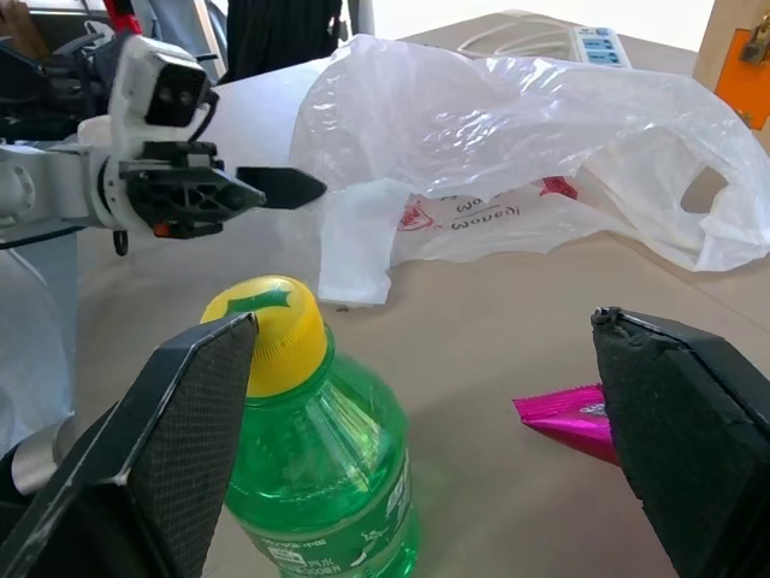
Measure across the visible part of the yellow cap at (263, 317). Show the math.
Actual span: about 2.8 cm
Edges: (242, 283), (302, 381)
Apparent span = sqrt((302 - 242)^2 + (381 - 283)^2) = 115 px
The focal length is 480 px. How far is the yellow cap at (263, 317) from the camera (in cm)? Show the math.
Depth = focal length * actual span / apparent span = 480 * 2.8 / 115 = 11.7 cm
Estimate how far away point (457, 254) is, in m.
0.358
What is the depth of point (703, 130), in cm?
29.5
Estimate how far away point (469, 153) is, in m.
0.337
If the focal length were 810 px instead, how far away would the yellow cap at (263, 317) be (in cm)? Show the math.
Depth = focal length * actual span / apparent span = 810 * 2.8 / 115 = 19.7 cm
